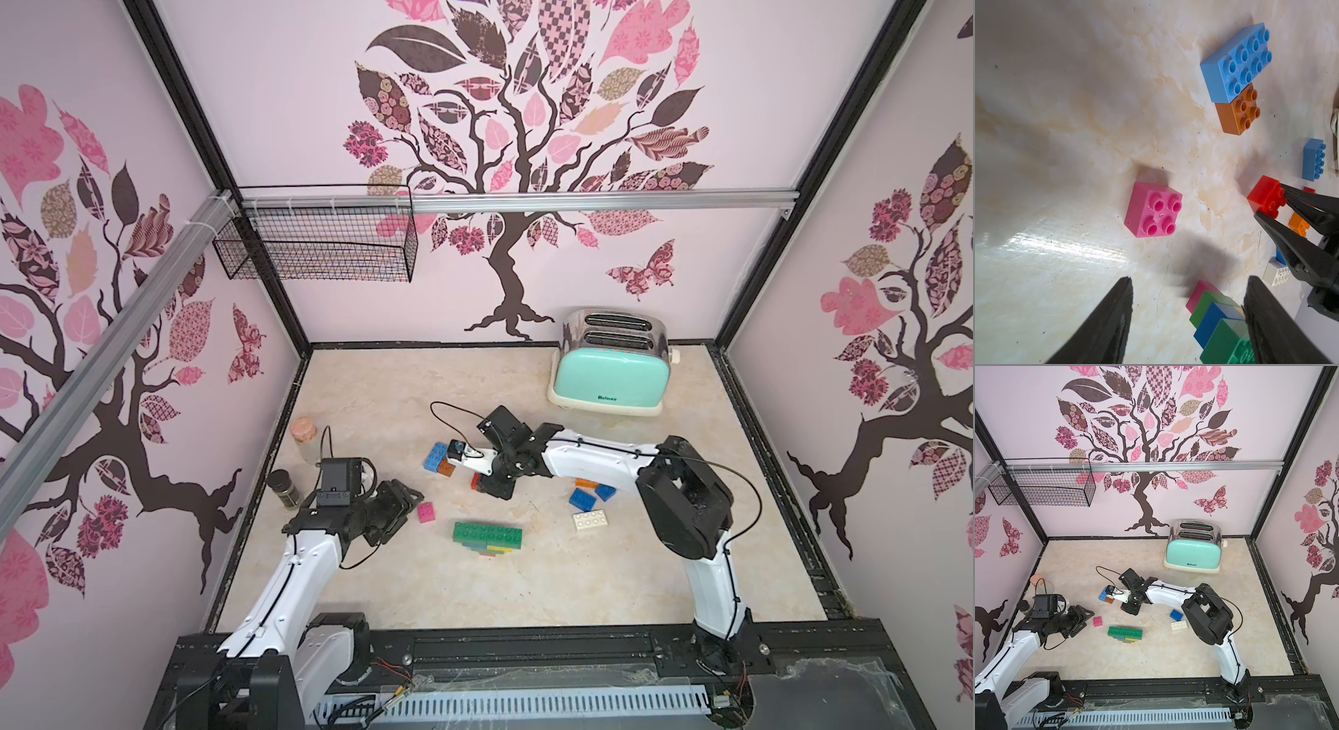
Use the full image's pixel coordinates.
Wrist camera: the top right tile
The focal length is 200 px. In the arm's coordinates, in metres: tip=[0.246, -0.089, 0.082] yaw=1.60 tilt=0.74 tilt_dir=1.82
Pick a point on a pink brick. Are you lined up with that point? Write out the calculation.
Pink brick: pixel (1153, 210)
Where the gripper would land, going straight down: (1128, 233)
Gap right in the picture ≈ 0.013 m
Gap up in the picture ≈ 0.018 m
Picture right, in the arm's axes = (cos(yaw), sin(yaw)) = (cos(1.60), sin(1.60)) = (-0.029, 1.000)
Picture up, in the arm's axes = (-sin(yaw), cos(yaw)) = (-1.000, -0.029)
Move = gap right × picture right + gap up × picture up = 0.013 × (-0.029, 1.000) + 0.018 × (-1.000, -0.029) = (-0.018, 0.012) m
Target = tip + move = (0.246, -0.089) + (-0.018, 0.012) = (0.228, -0.077) m
Distance to move = √((-0.018)² + 0.012²) = 0.022 m
Lined up (within 0.02 m)? 0.022 ≥ 0.02, so no
